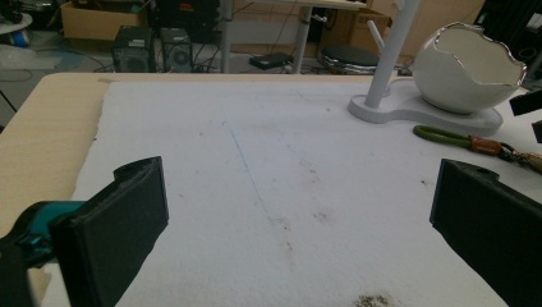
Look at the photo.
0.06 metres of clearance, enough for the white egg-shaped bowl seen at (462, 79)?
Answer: No
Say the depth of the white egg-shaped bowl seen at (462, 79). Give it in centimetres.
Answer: 35.5 centimetres
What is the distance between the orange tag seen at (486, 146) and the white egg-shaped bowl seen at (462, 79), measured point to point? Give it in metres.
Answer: 0.090 metres
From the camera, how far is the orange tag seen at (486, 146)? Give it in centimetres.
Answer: 33.9 centimetres
